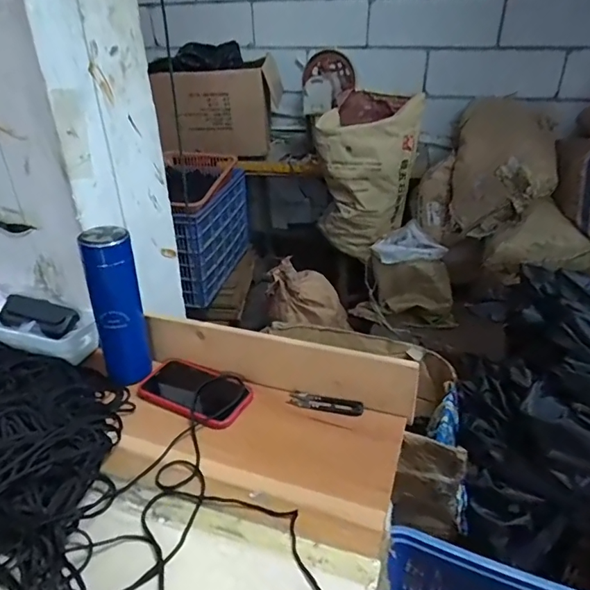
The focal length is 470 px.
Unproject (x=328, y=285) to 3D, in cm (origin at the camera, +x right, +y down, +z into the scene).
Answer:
(13.3, -3.7, 184.5)

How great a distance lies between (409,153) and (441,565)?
1320 mm

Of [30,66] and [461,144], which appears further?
[461,144]

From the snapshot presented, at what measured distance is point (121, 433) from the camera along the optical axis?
59.6 centimetres

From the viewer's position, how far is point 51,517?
458 mm

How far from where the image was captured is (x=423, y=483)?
975 millimetres

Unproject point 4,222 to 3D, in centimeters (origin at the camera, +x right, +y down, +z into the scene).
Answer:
(-43.1, -10.8, 69.5)

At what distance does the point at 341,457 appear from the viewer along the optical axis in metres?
0.571

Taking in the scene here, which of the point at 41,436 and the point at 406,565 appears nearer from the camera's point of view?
the point at 41,436

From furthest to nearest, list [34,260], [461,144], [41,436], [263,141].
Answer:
[263,141] > [461,144] > [34,260] > [41,436]

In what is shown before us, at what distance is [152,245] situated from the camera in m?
0.827

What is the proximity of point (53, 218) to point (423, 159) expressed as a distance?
2.001 m

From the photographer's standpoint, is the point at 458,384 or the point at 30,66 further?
the point at 458,384

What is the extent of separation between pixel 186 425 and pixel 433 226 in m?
1.560

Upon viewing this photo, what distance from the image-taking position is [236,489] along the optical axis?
20.72 inches

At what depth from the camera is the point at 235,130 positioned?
2.110 metres

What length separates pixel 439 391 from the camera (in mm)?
1274

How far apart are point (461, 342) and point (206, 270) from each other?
3.547ft

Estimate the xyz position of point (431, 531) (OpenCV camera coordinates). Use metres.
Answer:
(0.295, 0.511, 1.013)

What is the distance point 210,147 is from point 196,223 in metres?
0.596

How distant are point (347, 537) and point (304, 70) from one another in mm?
2225

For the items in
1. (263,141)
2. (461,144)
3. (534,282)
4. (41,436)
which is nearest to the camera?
(41,436)

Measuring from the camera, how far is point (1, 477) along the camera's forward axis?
500 mm
